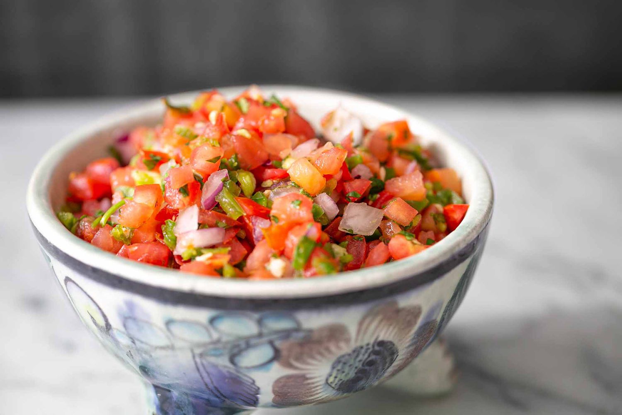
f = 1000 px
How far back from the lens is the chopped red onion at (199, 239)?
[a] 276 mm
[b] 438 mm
a

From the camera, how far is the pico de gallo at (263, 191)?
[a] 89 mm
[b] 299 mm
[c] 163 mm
b

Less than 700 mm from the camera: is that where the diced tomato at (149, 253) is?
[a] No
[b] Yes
b

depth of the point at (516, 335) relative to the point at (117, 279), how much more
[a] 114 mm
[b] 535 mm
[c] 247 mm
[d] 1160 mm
a

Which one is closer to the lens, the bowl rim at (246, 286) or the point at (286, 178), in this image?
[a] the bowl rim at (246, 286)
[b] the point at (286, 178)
a

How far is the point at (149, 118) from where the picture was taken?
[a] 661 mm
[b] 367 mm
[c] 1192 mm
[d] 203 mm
b

